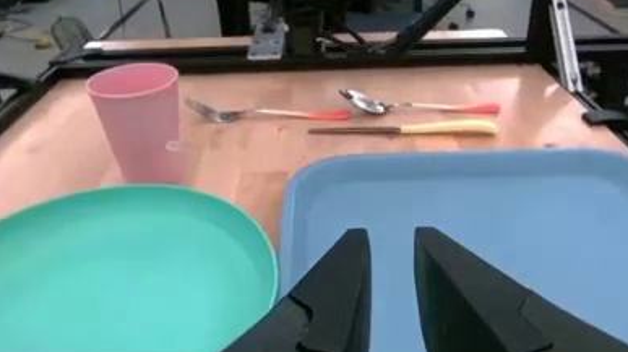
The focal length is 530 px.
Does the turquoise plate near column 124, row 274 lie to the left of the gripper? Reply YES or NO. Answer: YES
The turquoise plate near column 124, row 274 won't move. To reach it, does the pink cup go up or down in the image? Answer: down
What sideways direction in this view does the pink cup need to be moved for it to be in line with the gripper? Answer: right
